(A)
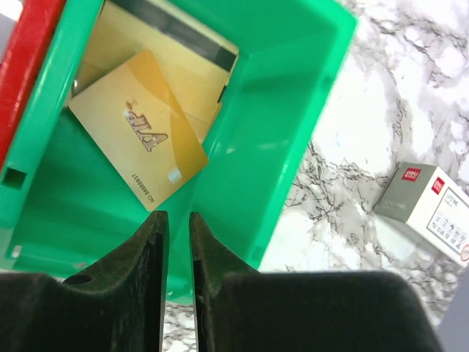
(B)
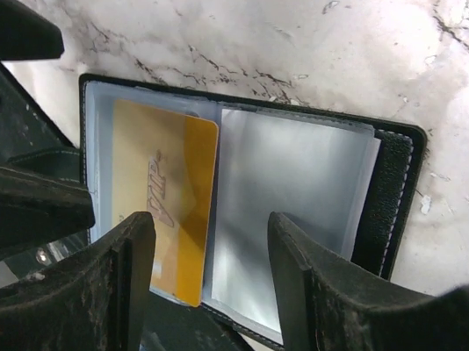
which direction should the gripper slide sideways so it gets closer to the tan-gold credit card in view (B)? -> left
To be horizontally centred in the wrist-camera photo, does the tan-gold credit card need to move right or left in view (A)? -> right
